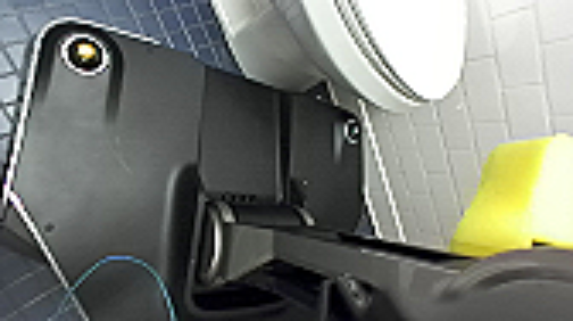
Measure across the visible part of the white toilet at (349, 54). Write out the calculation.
Actual size ≈ 54.5 cm
Opposite edges: (237, 54), (462, 54)
Size in the image = 462 − 237 = 225 px
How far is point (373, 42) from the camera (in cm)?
49.4
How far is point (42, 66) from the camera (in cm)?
38.9
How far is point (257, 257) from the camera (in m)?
0.37
